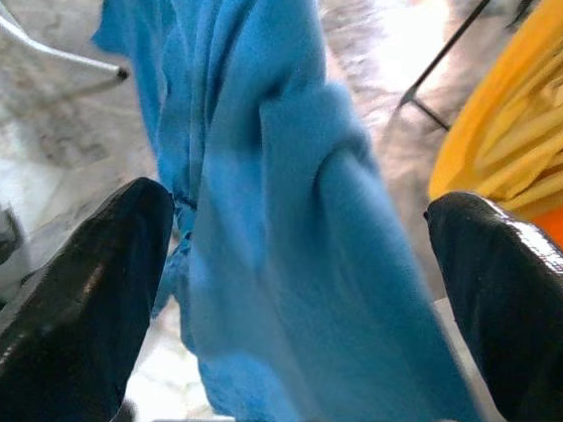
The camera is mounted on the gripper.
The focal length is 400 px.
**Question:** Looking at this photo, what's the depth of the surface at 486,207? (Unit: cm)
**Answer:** 8.5 cm

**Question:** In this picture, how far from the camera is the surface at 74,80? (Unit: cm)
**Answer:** 99.7 cm

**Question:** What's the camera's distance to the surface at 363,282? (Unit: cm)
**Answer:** 8.4 cm

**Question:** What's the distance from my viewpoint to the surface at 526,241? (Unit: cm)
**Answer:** 7.2 cm

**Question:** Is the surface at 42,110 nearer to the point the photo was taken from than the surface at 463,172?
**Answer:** no

